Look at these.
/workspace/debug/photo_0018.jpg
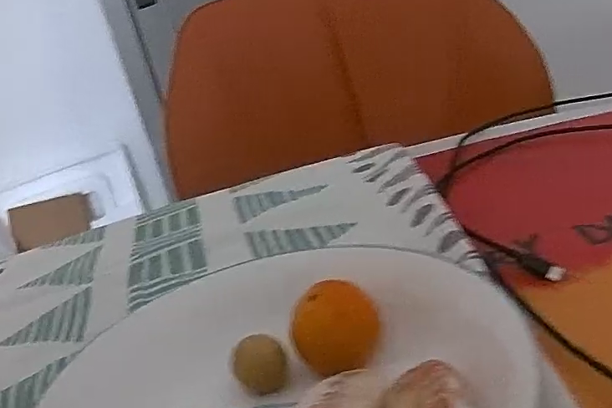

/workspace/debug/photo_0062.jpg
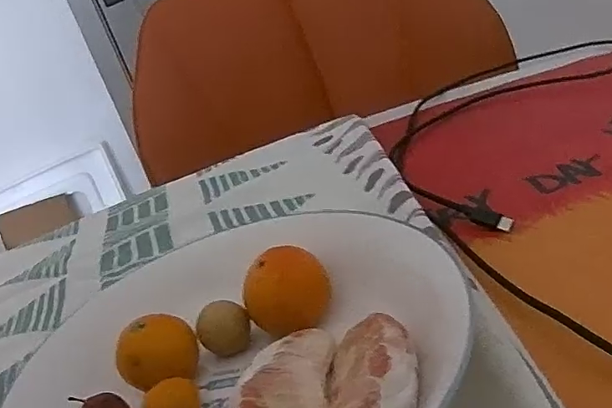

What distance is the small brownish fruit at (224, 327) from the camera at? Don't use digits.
Two hundred eighty-five millimetres
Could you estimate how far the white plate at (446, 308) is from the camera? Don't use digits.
Two hundred nineteen millimetres
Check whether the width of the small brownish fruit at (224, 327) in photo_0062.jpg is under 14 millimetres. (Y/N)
N
